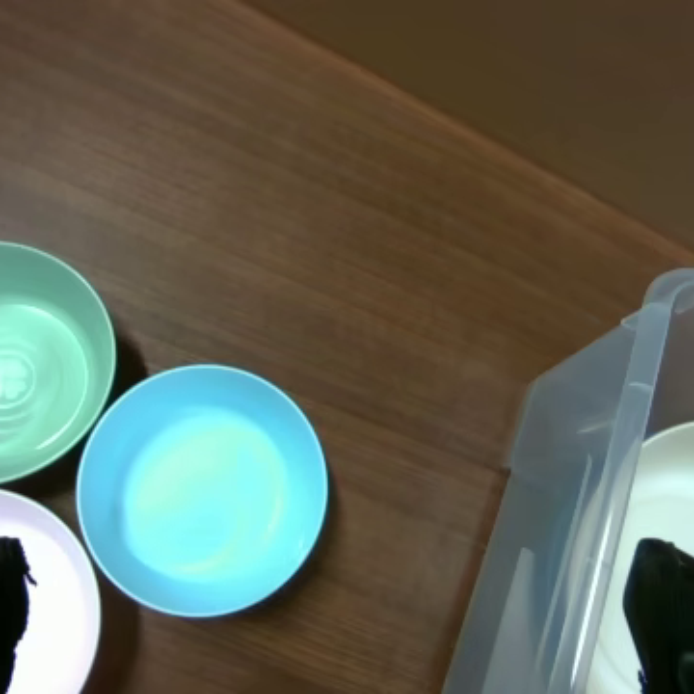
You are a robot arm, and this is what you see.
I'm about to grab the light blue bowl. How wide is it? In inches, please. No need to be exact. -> Best guess: 5 inches.
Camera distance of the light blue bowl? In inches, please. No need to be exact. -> About 14 inches.
